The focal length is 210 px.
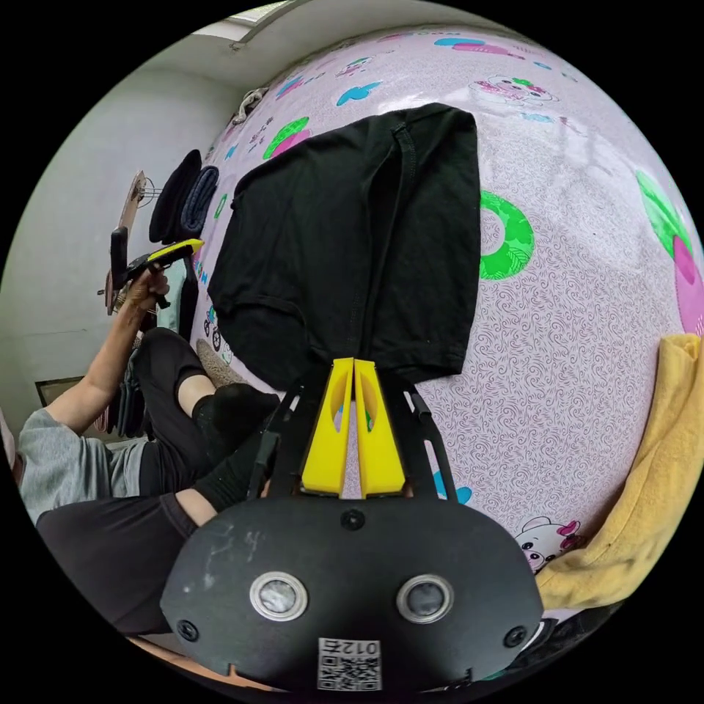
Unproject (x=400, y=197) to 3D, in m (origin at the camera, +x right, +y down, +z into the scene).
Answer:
(0.077, -0.265, 0.274)

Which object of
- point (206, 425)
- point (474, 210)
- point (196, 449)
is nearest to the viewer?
point (474, 210)

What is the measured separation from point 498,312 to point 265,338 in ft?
1.59

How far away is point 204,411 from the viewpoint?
527 millimetres

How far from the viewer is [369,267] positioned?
0.33 m

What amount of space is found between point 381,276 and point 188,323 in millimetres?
1088

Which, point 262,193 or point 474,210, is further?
point 262,193

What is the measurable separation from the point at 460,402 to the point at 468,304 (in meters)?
0.14

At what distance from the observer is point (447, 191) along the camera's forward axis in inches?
9.50

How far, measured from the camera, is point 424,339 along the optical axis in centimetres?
28.9

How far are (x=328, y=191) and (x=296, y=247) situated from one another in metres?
0.14

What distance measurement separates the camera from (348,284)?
1.157 feet

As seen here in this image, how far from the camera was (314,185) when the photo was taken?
1.254 feet

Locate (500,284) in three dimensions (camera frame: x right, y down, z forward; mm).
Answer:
(204, -104, 233)

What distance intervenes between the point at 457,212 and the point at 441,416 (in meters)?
0.31

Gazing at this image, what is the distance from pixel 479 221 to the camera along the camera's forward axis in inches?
8.87

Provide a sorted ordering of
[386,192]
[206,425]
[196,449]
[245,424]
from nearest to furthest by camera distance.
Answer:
[386,192] → [245,424] → [206,425] → [196,449]

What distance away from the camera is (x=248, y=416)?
15.89 inches

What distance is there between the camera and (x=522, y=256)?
21.0cm

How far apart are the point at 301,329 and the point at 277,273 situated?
16.5 cm

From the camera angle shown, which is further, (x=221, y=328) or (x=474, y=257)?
(x=221, y=328)

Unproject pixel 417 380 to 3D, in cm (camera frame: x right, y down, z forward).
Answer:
(9.7, 3.1, 30.2)

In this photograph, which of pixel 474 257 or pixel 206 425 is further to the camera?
pixel 206 425
